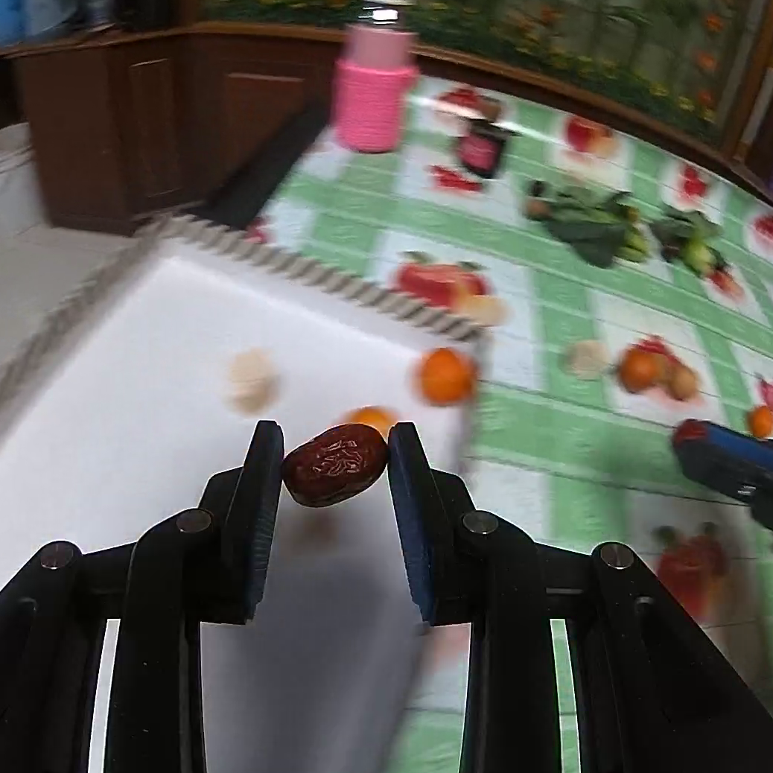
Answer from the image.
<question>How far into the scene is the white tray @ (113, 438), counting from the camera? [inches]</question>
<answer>Approximately 8.3 in.</answer>
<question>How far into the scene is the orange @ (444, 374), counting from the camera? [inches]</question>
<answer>Approximately 9.8 in.</answer>
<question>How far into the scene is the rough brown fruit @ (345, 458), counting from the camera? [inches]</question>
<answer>Approximately 4.6 in.</answer>
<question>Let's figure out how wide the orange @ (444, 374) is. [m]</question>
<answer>0.033 m wide.</answer>
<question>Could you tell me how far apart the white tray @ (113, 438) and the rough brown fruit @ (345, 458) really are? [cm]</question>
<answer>Best guess: 15.1 cm.</answer>
